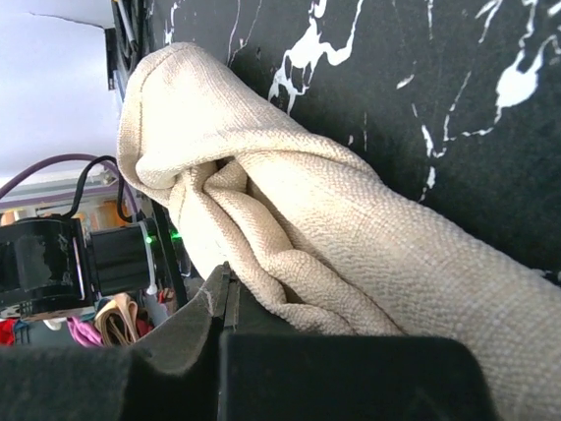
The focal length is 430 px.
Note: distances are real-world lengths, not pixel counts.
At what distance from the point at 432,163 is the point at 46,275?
0.322m

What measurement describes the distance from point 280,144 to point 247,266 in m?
0.032

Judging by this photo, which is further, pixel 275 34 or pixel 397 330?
pixel 275 34

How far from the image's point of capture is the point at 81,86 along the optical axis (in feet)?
1.806

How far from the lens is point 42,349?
0.104 ft

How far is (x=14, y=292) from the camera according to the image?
0.310 m

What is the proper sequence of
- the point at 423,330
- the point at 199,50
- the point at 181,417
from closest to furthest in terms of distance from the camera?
the point at 181,417
the point at 423,330
the point at 199,50

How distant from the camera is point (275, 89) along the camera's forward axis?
0.451 ft

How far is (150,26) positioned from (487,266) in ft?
0.978

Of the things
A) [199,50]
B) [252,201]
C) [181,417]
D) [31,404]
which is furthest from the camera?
[199,50]

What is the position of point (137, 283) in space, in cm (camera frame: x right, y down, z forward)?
(-13.0, 6.6, 37.6)

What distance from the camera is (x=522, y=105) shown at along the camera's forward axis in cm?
6.5

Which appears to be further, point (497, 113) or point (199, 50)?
point (199, 50)

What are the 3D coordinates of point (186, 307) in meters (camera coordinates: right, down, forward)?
(-0.023, 0.023, 0.100)

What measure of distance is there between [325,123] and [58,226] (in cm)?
30.0

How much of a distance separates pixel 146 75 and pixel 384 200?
122 millimetres

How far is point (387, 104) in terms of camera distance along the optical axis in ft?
0.299

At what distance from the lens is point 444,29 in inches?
2.97

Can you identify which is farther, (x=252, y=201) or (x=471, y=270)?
(x=252, y=201)

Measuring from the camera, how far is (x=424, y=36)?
0.262 feet

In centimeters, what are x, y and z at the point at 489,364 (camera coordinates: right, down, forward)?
(3.0, 2.2, 6.2)

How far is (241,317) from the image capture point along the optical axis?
9.3cm

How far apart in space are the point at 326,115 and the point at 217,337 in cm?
6.3
